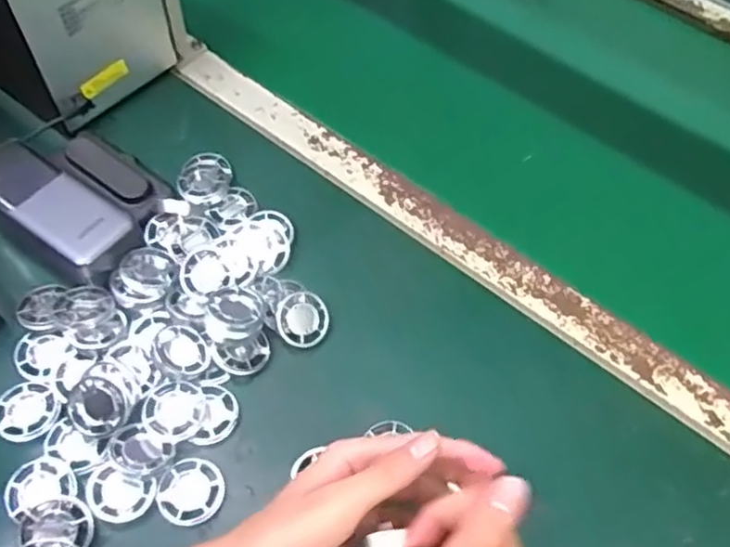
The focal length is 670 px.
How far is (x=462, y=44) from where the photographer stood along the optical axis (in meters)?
0.689

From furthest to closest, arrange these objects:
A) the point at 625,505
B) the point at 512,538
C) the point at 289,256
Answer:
the point at 289,256 > the point at 625,505 > the point at 512,538

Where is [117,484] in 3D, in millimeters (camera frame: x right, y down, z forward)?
(-151, 129, 411)

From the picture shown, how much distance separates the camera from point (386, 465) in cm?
32.2

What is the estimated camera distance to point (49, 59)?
1.664ft

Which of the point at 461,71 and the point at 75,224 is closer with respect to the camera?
the point at 75,224

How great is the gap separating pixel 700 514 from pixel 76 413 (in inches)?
15.69

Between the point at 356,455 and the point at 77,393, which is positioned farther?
the point at 77,393

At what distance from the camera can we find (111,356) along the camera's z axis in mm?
435

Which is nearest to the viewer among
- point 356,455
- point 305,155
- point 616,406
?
point 356,455

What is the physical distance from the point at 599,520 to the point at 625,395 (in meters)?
0.094

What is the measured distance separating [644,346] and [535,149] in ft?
0.673

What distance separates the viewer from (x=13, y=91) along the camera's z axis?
58.9 centimetres

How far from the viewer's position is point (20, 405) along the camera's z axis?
1.429 ft

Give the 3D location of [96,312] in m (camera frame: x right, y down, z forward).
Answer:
(-0.182, 0.026, 0.456)

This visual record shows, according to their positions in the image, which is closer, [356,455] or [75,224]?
[356,455]

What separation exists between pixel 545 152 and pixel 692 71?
256 mm

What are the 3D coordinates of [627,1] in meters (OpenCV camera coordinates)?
(0.291, -0.301, 0.734)

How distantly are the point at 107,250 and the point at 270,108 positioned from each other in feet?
0.692

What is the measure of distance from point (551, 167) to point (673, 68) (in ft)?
0.836

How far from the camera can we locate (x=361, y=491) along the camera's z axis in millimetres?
317

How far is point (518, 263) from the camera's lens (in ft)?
1.724

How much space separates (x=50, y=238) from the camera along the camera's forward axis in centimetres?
45.5
